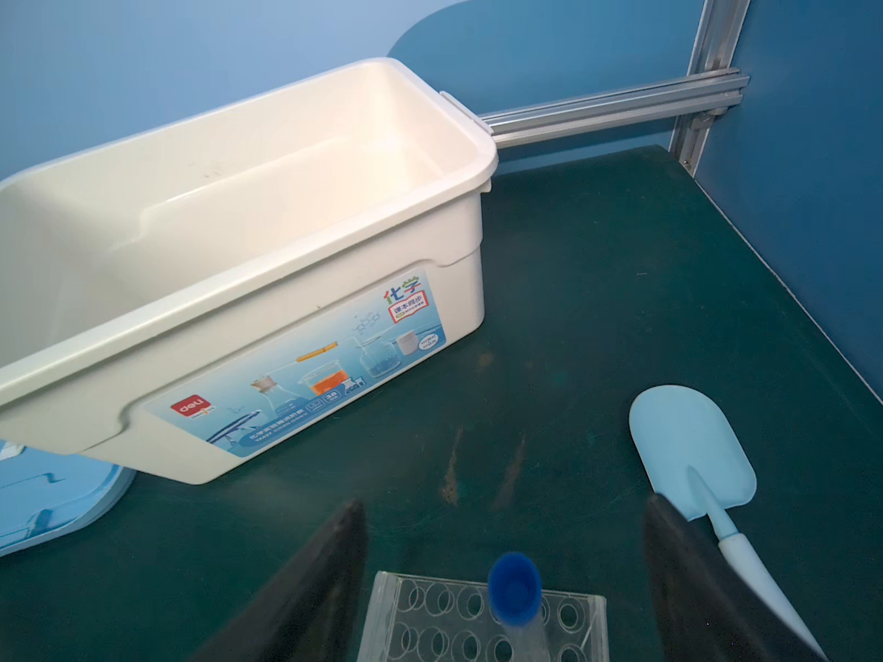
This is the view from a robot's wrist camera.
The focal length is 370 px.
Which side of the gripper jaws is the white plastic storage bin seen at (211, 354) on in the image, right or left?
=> Left.
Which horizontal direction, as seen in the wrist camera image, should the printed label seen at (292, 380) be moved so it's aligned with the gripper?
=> Right.
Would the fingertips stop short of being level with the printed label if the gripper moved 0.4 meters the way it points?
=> No.
